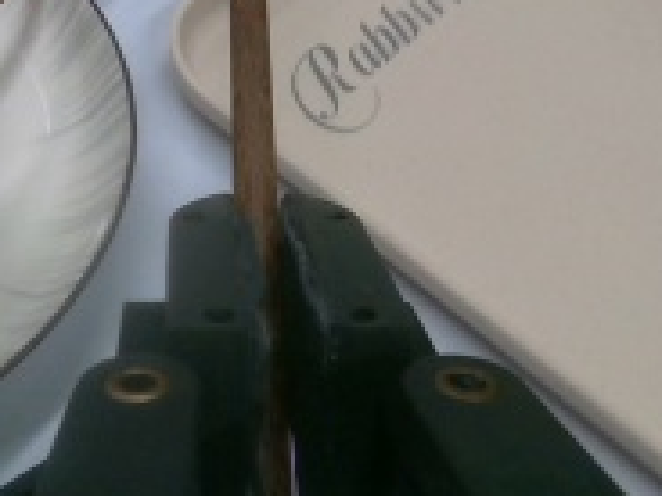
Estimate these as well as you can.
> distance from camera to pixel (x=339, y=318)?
around 7.8cm
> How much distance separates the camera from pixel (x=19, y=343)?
around 15.1cm
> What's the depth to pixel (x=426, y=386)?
around 7.2cm
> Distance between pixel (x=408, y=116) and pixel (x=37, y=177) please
around 12.2cm
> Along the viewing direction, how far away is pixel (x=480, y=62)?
around 28.4cm
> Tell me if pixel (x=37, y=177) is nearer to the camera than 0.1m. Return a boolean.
false
